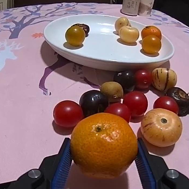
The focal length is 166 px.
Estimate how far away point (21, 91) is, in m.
0.206
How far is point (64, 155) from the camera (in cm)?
9.7
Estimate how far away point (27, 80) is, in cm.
22.4
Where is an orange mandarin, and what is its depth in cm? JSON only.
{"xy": [103, 144], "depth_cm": 9.7}
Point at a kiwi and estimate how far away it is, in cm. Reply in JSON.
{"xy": [111, 91], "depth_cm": 19.4}
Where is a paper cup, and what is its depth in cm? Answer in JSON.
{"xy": [146, 4], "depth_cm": 56.3}
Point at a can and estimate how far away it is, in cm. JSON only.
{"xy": [130, 3], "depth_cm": 54.4}
